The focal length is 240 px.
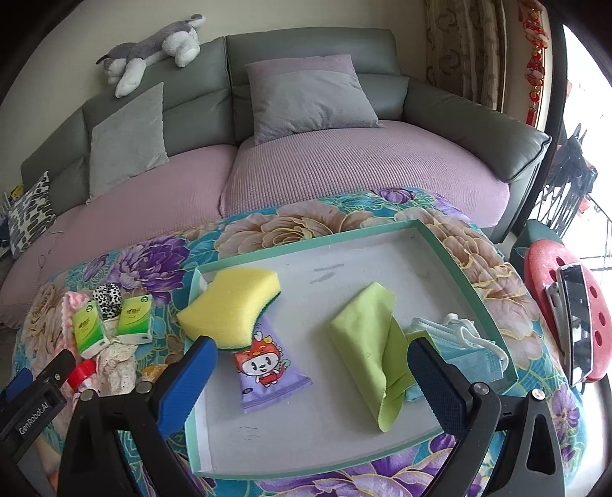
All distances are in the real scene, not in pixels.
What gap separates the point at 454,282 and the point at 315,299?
158 mm

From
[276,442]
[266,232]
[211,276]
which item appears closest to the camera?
[276,442]

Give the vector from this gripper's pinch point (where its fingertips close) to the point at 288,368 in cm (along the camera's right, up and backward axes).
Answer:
(-1.9, -4.7, -5.8)

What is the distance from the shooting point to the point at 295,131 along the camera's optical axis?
0.62m

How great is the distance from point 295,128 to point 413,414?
2.381 feet

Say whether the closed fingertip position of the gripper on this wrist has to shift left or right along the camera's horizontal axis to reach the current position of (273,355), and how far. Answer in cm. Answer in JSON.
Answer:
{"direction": "left", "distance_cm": 3.3}

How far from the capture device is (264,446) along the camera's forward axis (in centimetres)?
15.7

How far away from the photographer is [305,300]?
250 millimetres

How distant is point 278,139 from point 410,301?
1.985 feet

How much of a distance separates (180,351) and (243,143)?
80.9cm

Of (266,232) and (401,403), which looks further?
(266,232)

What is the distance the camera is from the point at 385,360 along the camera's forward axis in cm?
19.0

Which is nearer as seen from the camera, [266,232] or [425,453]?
[425,453]

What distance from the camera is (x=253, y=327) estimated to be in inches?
7.79

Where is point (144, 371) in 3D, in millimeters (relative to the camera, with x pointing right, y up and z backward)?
(-178, -108, -189)

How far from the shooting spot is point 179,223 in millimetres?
415

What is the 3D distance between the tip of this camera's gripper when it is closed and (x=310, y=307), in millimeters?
115

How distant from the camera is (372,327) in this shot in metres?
0.20

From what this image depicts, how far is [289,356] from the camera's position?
21.1 centimetres

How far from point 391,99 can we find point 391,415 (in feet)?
3.51

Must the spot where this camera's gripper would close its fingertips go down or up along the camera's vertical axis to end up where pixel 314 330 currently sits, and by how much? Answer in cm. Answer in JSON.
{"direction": "down", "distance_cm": 2.3}

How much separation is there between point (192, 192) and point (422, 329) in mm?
522

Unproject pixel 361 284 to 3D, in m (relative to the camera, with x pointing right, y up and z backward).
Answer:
(0.056, -0.016, -0.256)

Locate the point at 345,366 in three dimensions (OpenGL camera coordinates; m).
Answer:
(0.032, -0.087, -0.199)

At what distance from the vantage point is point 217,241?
0.33 metres

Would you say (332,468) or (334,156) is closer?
(332,468)

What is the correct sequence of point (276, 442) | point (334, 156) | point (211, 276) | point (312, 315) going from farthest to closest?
point (334, 156)
point (211, 276)
point (312, 315)
point (276, 442)
